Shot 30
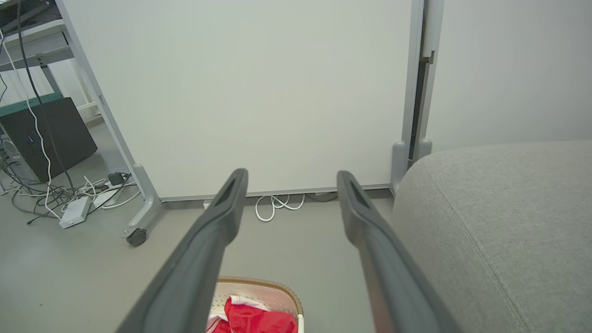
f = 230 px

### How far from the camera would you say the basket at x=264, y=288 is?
Looks like 17.8 inches.

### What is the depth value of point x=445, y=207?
Estimated at 12.8 inches.

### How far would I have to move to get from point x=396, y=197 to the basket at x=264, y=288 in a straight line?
Looks like 13.7 inches.

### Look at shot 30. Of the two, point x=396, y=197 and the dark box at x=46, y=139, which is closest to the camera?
Looks like point x=396, y=197.

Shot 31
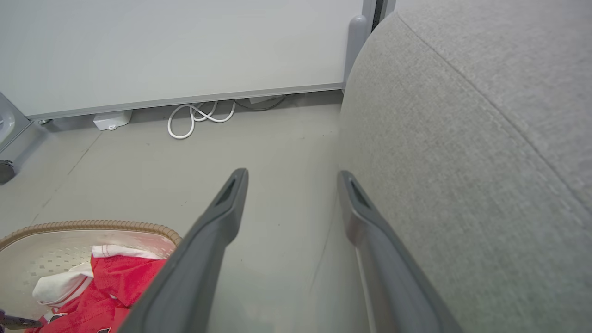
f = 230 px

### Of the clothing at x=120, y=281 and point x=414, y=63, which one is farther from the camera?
The clothing at x=120, y=281 sits farther back.

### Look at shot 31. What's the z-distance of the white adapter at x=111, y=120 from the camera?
Around 25.9 inches.

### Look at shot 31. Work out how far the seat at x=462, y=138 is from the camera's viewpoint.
The camera is 4.8 inches from the seat at x=462, y=138.

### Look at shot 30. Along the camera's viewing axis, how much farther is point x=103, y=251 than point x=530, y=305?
Point x=103, y=251 is farther by 24.7 inches.

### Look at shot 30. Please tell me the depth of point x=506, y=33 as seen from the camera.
I'd estimate 21.5 inches.

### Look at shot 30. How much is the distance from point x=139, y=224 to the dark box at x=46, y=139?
They're about 49.1 inches apart.

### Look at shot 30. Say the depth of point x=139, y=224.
Point x=139, y=224 sits about 32.4 inches away.

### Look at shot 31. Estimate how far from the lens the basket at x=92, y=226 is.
Depth: 11.1 inches.

